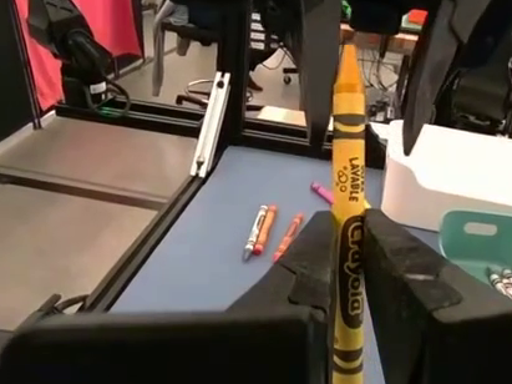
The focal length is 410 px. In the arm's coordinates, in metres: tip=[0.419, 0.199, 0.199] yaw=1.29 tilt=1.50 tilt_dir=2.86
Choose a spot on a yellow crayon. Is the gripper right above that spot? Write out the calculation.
Yellow crayon: at (344, 158)
Where the gripper would land: (345, 236)
Error right in the picture ≈ -0.004 m
Error up in the picture ≈ 0.000 m
Picture right, in the arm's axes = (cos(yaw), sin(yaw)) = (cos(1.29), sin(1.29)) = (0.277, 0.961)
Picture up, in the arm's axes = (-sin(yaw), cos(yaw)) = (-0.961, 0.277)
Move = error right × picture right + error up × picture up = -0.004 × (0.277, 0.961) + 0.000 × (-0.961, 0.277) = (-0.001, -0.004) m
New position = tip + move = (0.419, 0.199) + (-0.001, -0.004) = (0.418, 0.195) m
Distance to move = √((-0.001)² + (-0.004)²) = 0.004 m
Lined up (within 0.02 m)? 0.004 < 0.02, so yes
